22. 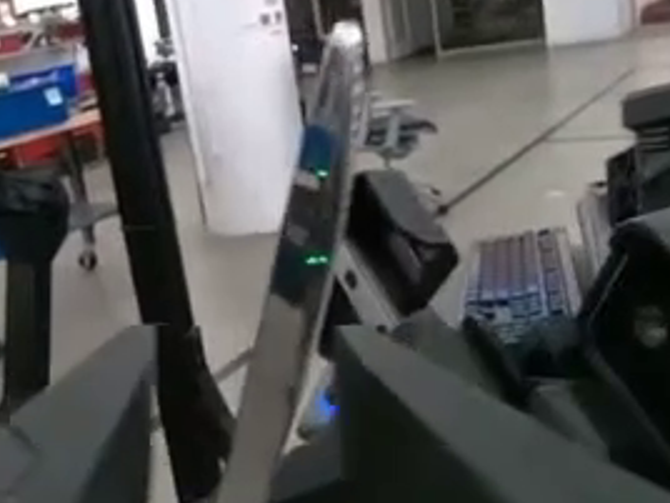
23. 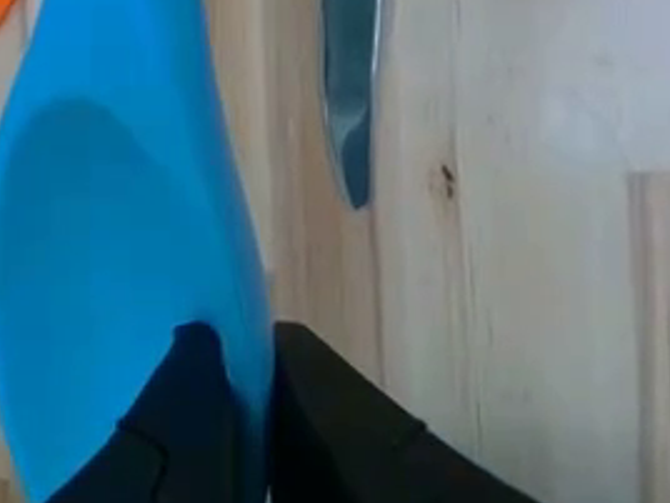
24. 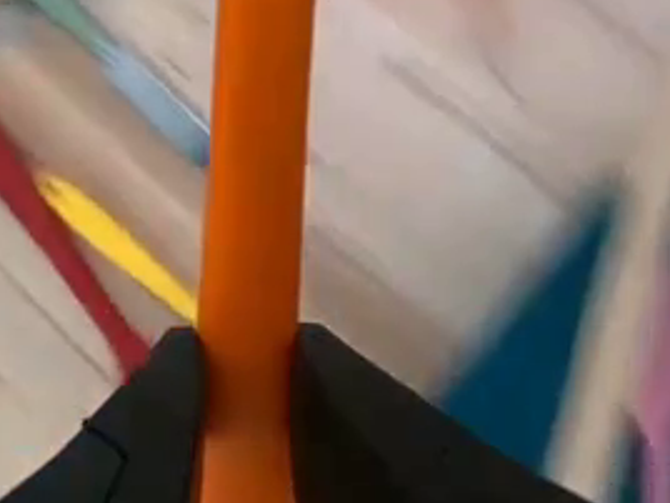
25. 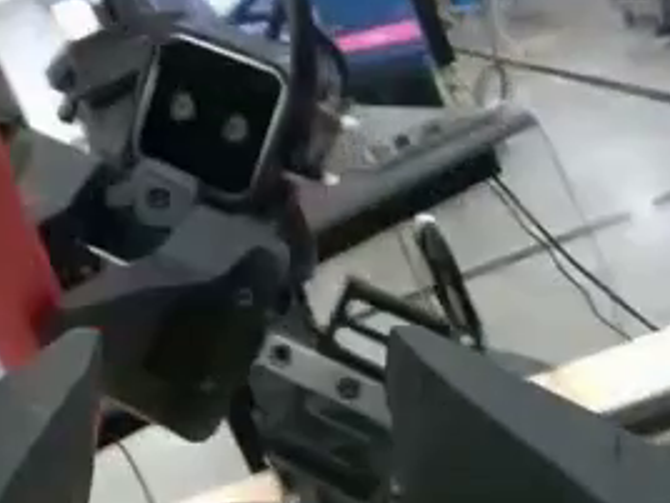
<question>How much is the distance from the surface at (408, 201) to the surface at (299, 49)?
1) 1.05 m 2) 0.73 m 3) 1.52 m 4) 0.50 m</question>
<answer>2</answer>
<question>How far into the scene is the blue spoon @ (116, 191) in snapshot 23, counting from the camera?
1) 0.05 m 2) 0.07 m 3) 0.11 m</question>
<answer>3</answer>
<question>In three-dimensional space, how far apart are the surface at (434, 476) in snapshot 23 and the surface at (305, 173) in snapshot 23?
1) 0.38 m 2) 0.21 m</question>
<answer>2</answer>
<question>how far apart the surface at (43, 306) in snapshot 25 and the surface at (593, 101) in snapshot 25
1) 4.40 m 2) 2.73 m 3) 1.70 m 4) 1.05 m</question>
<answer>1</answer>
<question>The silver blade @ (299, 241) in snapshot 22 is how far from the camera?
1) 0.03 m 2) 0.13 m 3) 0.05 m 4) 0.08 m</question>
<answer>2</answer>
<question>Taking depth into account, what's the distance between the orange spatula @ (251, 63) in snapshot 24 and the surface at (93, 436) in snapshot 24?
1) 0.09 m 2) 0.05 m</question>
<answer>2</answer>
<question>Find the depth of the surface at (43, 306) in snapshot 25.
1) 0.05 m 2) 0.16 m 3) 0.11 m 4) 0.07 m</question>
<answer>2</answer>
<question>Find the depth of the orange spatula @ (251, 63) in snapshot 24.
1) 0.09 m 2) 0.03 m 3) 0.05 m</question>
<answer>1</answer>
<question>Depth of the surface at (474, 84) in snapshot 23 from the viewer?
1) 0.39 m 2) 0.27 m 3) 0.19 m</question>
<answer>2</answer>
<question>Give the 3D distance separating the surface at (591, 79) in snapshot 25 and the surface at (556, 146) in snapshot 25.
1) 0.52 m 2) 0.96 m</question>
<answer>2</answer>
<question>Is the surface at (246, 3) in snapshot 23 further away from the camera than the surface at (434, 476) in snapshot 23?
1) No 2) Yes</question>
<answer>2</answer>
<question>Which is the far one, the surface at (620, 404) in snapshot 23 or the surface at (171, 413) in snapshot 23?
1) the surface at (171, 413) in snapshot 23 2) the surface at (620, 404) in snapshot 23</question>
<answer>2</answer>
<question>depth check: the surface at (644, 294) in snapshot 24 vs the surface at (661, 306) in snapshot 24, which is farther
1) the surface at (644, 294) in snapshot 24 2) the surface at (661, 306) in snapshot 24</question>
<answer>2</answer>
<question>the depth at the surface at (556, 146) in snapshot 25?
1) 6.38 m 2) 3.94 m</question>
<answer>2</answer>
